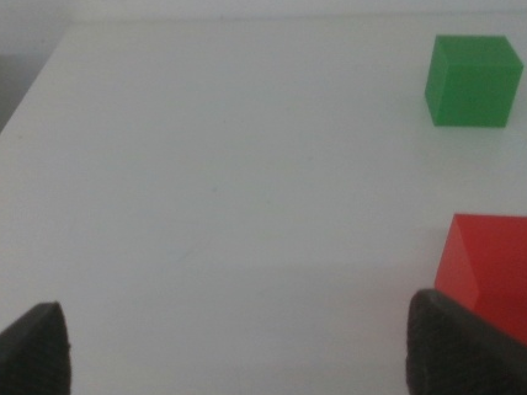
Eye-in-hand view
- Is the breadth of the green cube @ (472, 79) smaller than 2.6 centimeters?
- No.
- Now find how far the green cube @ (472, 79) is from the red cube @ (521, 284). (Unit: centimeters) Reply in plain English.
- Straight-line distance, the red cube @ (521, 284) to the green cube @ (472, 79): 21.0 centimeters.
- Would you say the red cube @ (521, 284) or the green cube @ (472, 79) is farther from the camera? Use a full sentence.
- Of the red cube @ (521, 284) and the green cube @ (472, 79), the more remote from the camera is the green cube.
